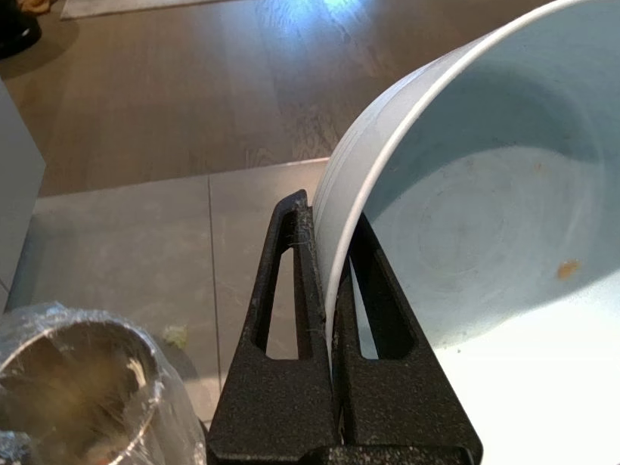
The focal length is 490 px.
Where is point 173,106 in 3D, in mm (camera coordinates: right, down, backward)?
(-379, -347, -1337)

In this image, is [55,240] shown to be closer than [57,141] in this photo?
Yes

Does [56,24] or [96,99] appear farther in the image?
[56,24]

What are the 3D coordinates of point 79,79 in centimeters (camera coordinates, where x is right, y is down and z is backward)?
(-68.5, -45.4, -141.4)

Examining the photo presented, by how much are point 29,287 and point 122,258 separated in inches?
7.09

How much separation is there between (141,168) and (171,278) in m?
0.349

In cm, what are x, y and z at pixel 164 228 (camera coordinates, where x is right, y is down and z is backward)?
(-31.3, -0.8, -103.5)

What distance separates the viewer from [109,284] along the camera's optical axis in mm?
932

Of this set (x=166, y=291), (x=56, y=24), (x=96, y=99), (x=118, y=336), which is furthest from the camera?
(x=56, y=24)

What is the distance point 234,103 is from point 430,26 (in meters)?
0.752

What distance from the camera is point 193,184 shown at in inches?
44.42

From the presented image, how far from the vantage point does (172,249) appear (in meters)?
0.997

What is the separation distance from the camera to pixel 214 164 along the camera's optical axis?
118.0 centimetres

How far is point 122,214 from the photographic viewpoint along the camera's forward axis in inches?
41.59

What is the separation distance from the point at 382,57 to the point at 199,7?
0.713m

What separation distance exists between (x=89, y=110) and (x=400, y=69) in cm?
89.7

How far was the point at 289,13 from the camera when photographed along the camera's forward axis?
1.713 m

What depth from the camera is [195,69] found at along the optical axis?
1466 mm

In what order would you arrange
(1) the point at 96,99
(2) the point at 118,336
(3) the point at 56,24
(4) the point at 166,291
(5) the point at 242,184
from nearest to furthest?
(2) the point at 118,336 → (4) the point at 166,291 → (5) the point at 242,184 → (1) the point at 96,99 → (3) the point at 56,24

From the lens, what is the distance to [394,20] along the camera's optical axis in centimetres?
168.0

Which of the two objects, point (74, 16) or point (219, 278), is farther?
point (74, 16)

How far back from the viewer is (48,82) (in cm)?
140.3

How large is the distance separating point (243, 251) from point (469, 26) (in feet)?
3.879
